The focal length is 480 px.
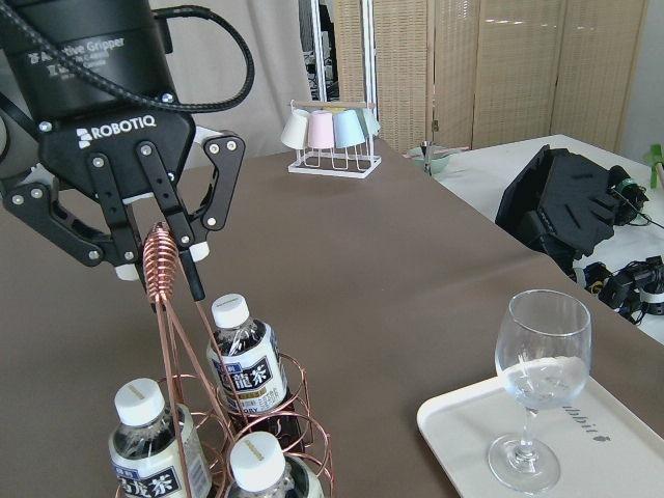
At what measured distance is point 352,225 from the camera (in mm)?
1011

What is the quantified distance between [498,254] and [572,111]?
6.073ft

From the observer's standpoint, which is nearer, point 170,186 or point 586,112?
point 170,186

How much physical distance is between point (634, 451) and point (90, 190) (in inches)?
22.12

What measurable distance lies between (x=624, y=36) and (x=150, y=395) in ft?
8.579

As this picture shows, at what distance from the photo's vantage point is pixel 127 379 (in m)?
0.665

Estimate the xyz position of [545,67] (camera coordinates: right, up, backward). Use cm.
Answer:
(98.3, 83.4, -222.4)

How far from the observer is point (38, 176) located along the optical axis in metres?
0.261

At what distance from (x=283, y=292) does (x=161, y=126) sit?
574 millimetres

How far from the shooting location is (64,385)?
664 mm

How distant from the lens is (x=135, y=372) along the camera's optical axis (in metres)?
0.674

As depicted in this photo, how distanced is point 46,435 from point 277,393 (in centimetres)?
34.4

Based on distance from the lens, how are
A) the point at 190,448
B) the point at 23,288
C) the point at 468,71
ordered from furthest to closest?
the point at 468,71
the point at 23,288
the point at 190,448

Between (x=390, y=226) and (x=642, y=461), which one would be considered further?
(x=390, y=226)

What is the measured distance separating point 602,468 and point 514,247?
1.486ft

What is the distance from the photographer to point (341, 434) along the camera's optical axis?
55.5 centimetres

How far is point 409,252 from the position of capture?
893mm

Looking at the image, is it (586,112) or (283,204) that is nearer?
(283,204)

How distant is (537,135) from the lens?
237.4cm

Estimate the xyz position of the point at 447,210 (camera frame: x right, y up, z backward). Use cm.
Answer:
(24.6, 8.0, -103.3)

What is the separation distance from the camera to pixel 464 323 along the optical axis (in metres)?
0.705

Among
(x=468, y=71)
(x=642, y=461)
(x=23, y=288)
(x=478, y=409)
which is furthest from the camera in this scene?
(x=468, y=71)

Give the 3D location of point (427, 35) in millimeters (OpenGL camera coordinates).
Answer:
(363, 812, -1840)
